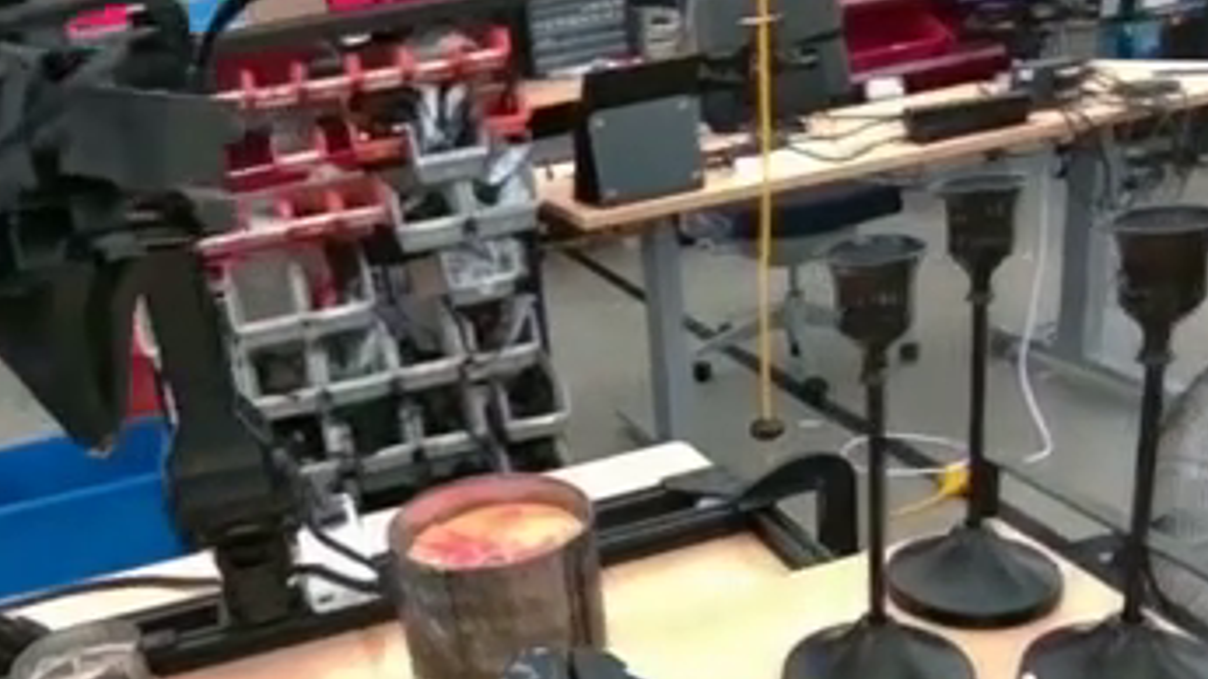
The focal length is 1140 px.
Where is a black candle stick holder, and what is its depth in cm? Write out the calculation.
Location: (975, 579)
Edges: (975, 173), (975, 628)
Span in the image = 628 - 173 = 455 px
Physical span ~ 17.4 cm
Distance from the camera = focal length * physical span / span in the image = 1140 * 17.4 / 455 = 43.6 cm
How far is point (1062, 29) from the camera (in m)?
3.524
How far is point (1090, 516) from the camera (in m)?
2.333
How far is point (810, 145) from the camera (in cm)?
267.0
